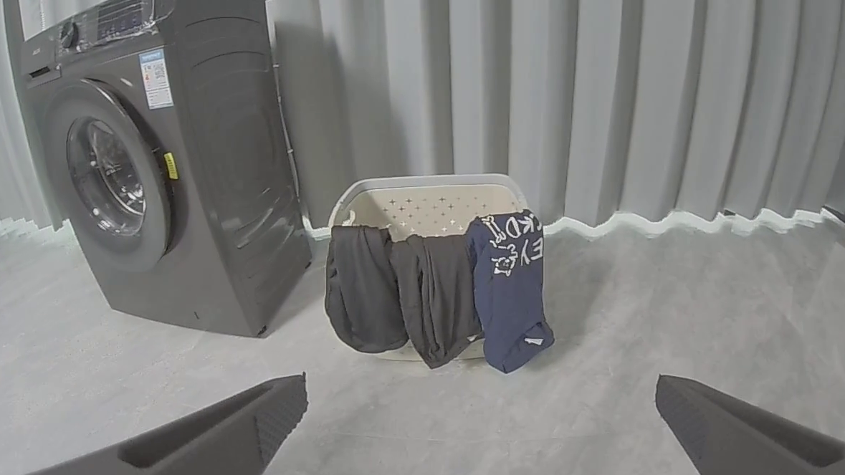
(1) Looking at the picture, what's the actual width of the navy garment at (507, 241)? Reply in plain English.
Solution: Somewhere near 4.9 in.
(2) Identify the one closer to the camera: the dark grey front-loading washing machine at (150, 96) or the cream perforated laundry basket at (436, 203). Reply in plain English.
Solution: The nearer one is the dark grey front-loading washing machine.
